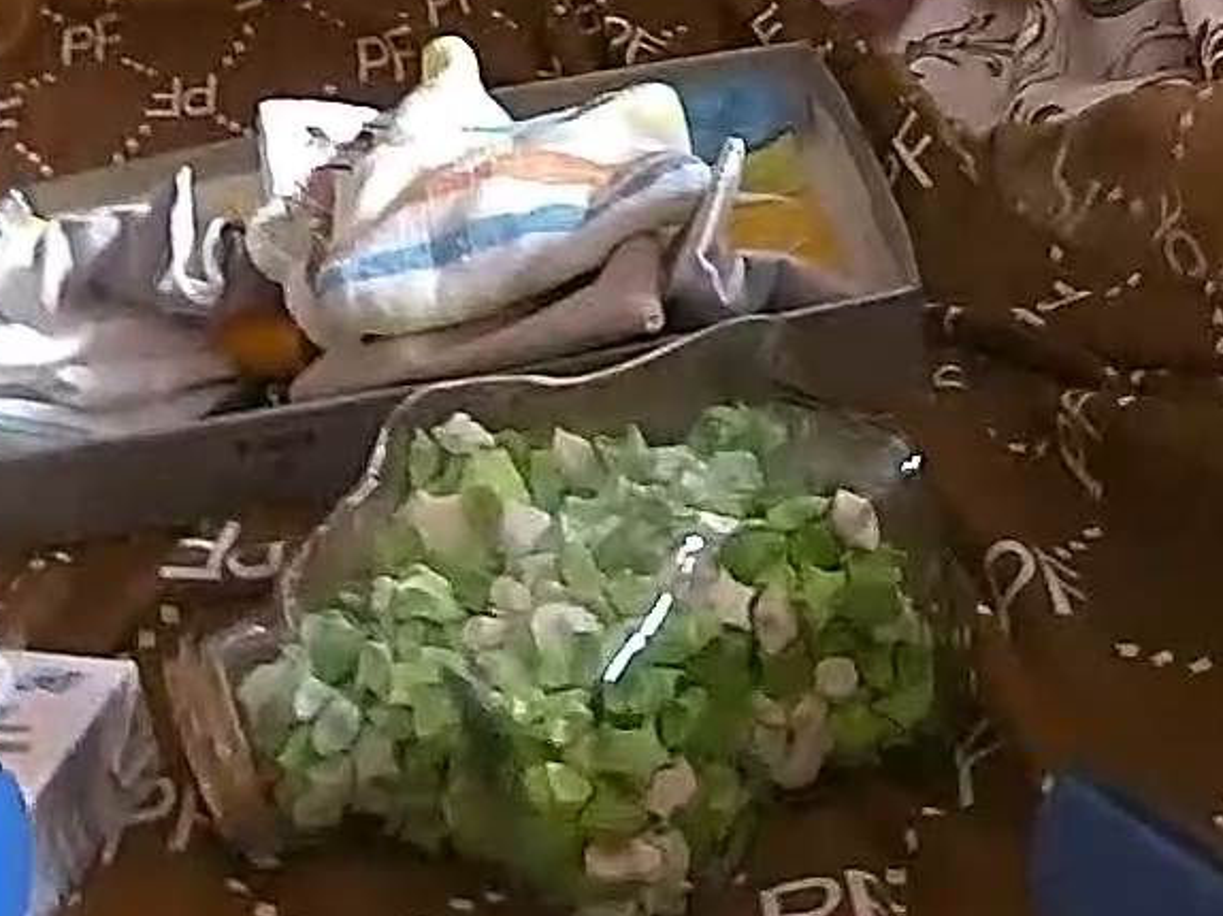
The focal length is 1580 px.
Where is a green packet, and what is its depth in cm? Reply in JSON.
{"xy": [591, 618], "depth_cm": 31.3}
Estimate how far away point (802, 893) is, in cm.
29.0
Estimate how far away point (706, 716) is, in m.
0.305
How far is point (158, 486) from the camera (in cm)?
44.6
